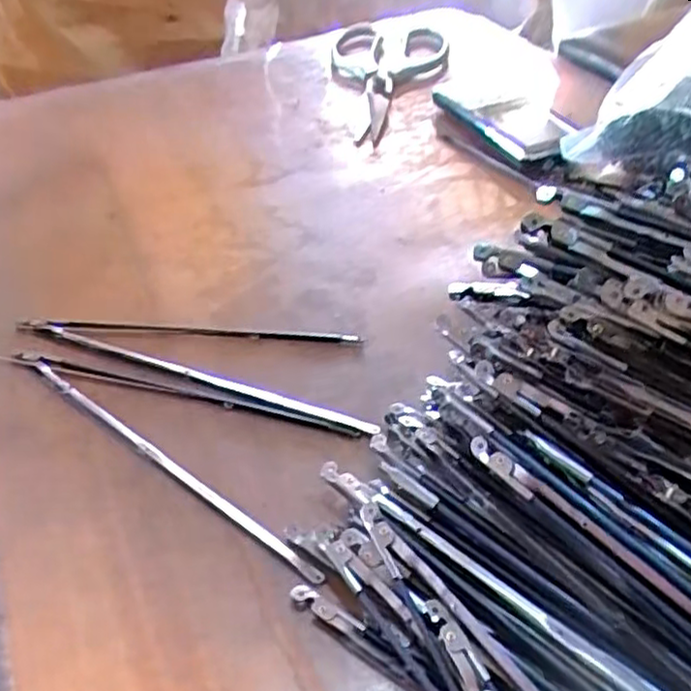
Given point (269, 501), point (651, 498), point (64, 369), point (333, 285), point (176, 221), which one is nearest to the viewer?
point (651, 498)

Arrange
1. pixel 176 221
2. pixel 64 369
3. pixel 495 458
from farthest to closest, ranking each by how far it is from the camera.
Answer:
pixel 176 221 > pixel 64 369 > pixel 495 458

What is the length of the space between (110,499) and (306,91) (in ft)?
1.35

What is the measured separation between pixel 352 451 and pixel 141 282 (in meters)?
0.16

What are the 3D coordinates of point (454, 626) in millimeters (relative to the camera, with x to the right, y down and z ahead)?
(33, 86, 219)

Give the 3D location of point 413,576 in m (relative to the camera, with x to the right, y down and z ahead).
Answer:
(0.022, 0.075, 0.233)

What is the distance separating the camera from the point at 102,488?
11.15 inches

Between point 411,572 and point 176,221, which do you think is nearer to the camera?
point 411,572

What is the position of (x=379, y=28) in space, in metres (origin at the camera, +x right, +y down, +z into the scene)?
(0.030, -0.279, 0.633)

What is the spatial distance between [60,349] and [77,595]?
0.14 metres

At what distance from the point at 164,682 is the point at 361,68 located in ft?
1.58

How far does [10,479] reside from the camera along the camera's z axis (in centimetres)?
29.2

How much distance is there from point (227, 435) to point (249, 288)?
9.9cm

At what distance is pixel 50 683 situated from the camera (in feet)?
0.75

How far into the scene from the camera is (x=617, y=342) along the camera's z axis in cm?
22.8

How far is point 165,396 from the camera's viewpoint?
0.32m

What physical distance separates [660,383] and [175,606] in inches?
6.91

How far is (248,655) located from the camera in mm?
235

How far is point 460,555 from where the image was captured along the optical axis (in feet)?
0.79

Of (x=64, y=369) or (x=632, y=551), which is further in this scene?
(x=64, y=369)

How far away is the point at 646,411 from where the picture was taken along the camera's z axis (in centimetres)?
22.3

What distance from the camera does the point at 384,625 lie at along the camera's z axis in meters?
0.23
